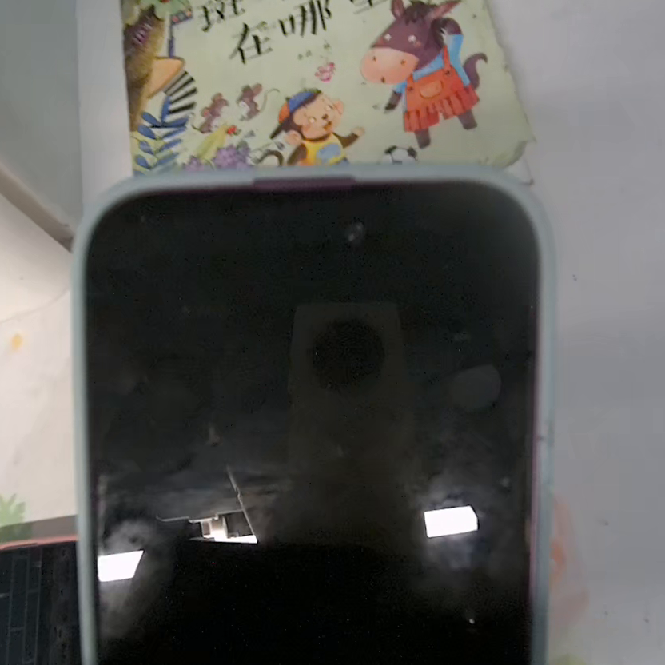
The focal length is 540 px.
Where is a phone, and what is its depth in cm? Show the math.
Location: (225, 540)
Edges: (79, 511), (537, 509)
Size in pixels = √((537 − 79)² + (511 − 509)²) = 458 px
Real size ≈ 7.2 cm
Distance = focal length × real size ÷ size in pixels = 540 × 7.2 ÷ 458 = 8.5 cm
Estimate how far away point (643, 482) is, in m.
0.181
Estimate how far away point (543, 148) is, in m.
0.219
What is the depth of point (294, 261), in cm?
8.1
